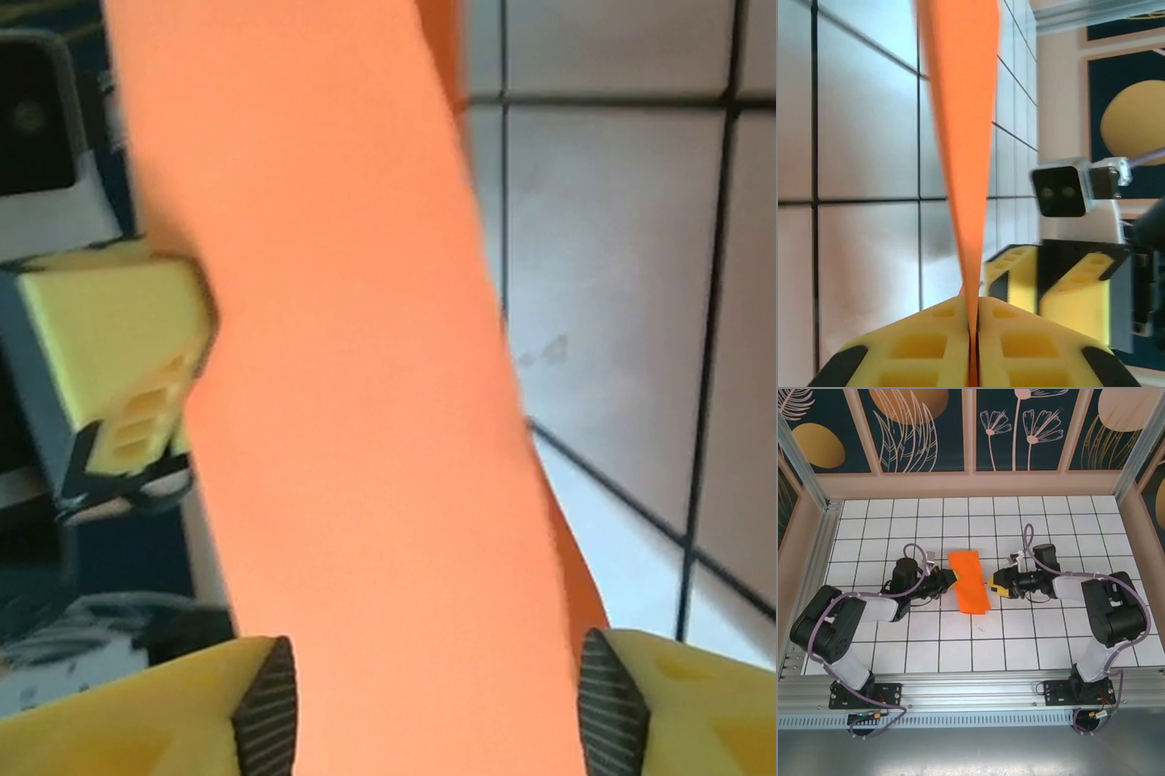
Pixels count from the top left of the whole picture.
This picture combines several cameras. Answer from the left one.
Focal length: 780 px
the paper near 325,296 L/R of the gripper ... left
remaining stroke from the fingertips to the paper near 325,296 ... 6 centimetres
the paper near 325,296 vertical offset from gripper line, end-effector frame ... up by 3 centimetres
